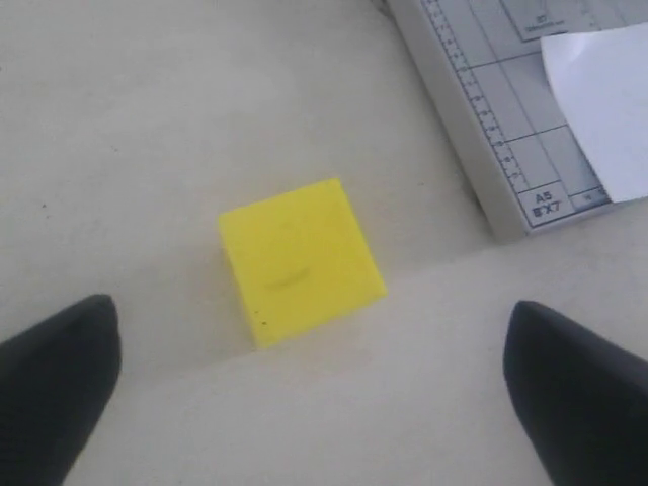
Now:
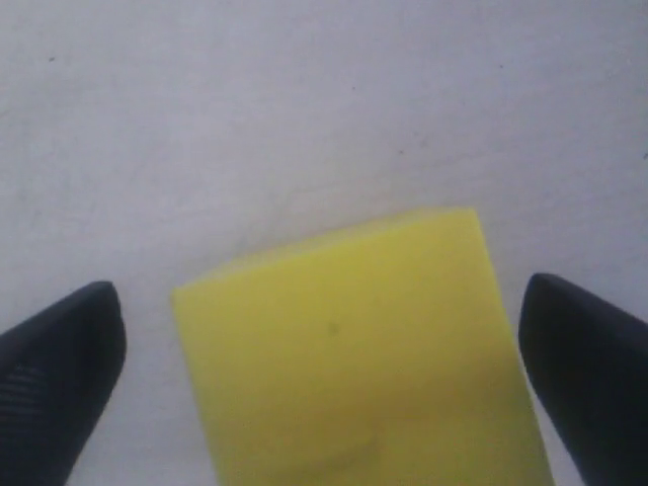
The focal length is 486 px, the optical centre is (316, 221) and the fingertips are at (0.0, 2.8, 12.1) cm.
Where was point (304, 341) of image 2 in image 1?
[273, 231]
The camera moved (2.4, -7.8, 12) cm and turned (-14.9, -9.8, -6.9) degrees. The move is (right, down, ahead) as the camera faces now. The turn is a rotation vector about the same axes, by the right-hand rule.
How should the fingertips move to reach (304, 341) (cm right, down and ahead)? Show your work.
Same point in image 1: (273, 231)
Lens distortion: small
Without the rotation = (273, 231) rotated by (14.9, 9.8, 6.9) degrees = (363, 102)
Shift in y = 102 - 341 = -239 px
Pixels from centre = 102 - 221 = -119 px
Depth = (focal length * move down - pixels from centre * move ahead) / shift = (486 * (-7.8) - (-119) * 12) / (-239) = (-3790.8 - (-1428)) / (-239) = -2362.8 / (-239) = 9.9 cm
Right of the camera = (x - centre x) * depth / focal length = (304 - 316) * 9.9 / 486 = -0.2 cm
Down from the camera = (y - centre y) * depth / focal length = (341 - 221) * 9.9 / 486 = 2.4 cm
From the fingertips = (right, down, depth) - fingertips = (-0.2, 2.4, 9.9) - (0.0, 2.8, 12.1) = (-0.2, -0.4, -2.2) cm
Is that point where the fingertips would close? maybe
